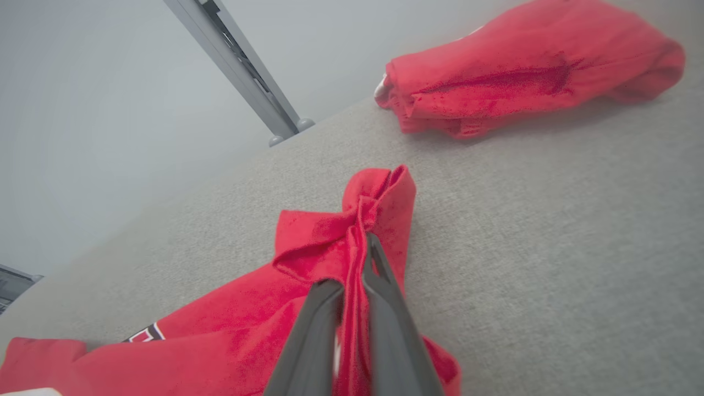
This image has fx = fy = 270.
The z-distance from the camera to the red cloth at (x=352, y=231) is 4.3 in.
The photo places the point at (x=366, y=138) at a depth of 9.5 in.
Of the two, the point at (x=221, y=81) and the point at (x=569, y=262), the one nearest the camera is the point at (x=569, y=262).
Relative to the camera, the point at (x=406, y=101) sits at a depth of 6.8 in.
The camera's distance to the point at (x=629, y=216) comes out to 4.7 in.
